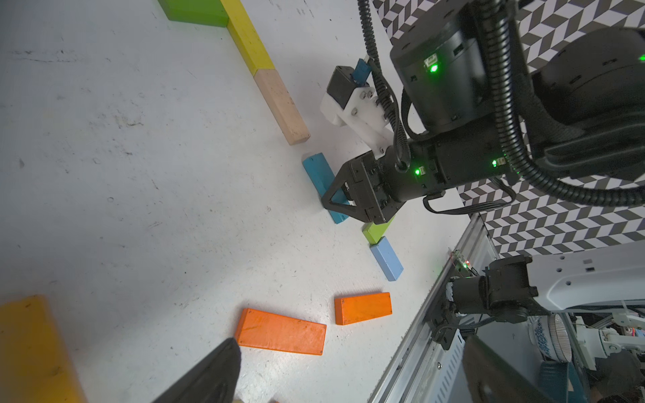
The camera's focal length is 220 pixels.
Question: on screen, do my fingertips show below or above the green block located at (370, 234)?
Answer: below

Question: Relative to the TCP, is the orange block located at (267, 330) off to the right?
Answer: no

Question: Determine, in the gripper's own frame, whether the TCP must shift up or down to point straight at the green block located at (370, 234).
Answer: down

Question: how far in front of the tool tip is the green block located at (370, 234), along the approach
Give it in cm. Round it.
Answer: 22

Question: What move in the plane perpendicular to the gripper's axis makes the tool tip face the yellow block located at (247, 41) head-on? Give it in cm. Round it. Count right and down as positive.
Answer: (-11, -14)

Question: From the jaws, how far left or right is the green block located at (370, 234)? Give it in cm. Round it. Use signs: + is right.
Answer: 5

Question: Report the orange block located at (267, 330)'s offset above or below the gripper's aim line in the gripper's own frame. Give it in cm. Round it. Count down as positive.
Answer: 10

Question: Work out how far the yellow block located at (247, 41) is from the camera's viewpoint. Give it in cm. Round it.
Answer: 28

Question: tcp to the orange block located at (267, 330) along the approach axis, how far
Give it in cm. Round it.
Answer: 8

